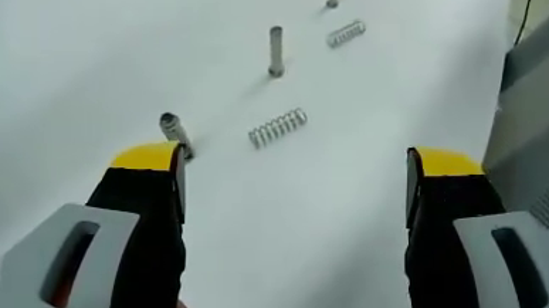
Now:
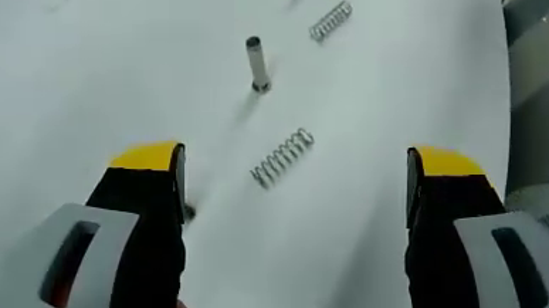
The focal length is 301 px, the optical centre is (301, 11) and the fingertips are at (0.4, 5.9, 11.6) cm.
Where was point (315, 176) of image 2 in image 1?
[301, 147]
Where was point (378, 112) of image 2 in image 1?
[368, 111]
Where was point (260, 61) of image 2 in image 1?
[279, 50]
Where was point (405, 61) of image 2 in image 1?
[402, 77]
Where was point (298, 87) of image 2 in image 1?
[308, 79]
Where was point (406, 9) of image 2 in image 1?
[414, 36]
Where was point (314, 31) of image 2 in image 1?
[330, 38]
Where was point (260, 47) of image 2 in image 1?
[281, 36]
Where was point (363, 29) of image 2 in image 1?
[374, 45]
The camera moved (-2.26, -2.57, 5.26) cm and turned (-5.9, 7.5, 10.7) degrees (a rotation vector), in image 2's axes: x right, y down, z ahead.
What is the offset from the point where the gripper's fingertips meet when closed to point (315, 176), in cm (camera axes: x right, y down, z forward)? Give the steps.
Match in image 1: (301, 147)
Lens distortion: too large to triangulate
Estimated depth ≈ 19.4 cm
Right of the camera ≈ 1.0 cm
Down from the camera ≈ 11.9 cm
From the fingertips = (right, down, depth) − fingertips = (1.0, 11.9, 19.4) − (0.4, 5.9, 11.6) = (0.6, 6.0, 7.8) cm
If I closed now, would that point be between the fingertips? no
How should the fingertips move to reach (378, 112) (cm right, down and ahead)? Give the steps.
Match in image 1: (368, 111)
Lens distortion: small
With the camera's turn undone = (368, 111) rotated by (5.9, -7.5, -10.7) degrees = (340, 66)
Disparity in y = 66 − 112 = -46 px
Pixels from centre = 66 − 11 = 55 px
Depth = (focal length × move down − pixels from centre × move ahead) ÷ disparity = (301 × (-2.57) − 55 × 5.26) ÷ (-46) = (-773.57 − 289.3) ÷ (-46) = -1062.87 ÷ (-46) = 23.1 cm
Right of the camera ≈ 6.2 cm
Down from the camera ≈ 8.2 cm
From the fingertips = (right, down, depth) − fingertips = (6.2, 8.2, 23.1) − (0.4, 5.9, 11.6) = (5.8, 2.3, 11.5) cm
If I closed now, would that point be between the fingertips? no
